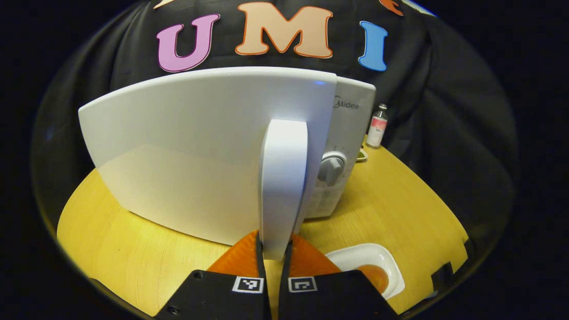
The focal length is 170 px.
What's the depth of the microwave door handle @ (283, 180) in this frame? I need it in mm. The camera is 67 mm from the microwave door handle @ (283, 180).
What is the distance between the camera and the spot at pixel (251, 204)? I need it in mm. 119 mm from the camera.
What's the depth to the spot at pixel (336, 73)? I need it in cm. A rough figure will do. I'd estimate 50 cm.
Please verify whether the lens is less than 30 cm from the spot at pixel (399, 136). No
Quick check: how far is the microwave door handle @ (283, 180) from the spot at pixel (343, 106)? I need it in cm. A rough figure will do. My estimate is 12 cm.
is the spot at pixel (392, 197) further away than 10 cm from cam Yes
